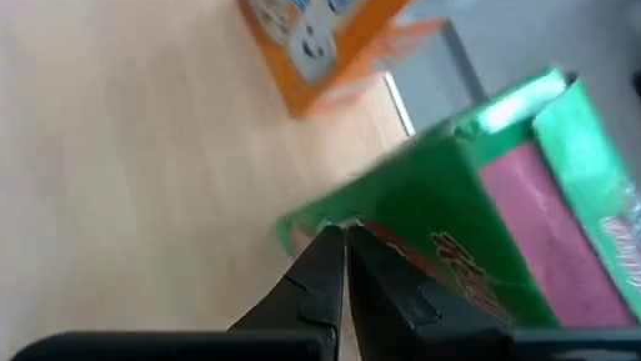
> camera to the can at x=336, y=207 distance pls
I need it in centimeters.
I can't tell, because I don't see any can.
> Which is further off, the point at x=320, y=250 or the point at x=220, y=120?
The point at x=220, y=120.
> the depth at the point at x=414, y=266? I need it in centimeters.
8 centimetres.
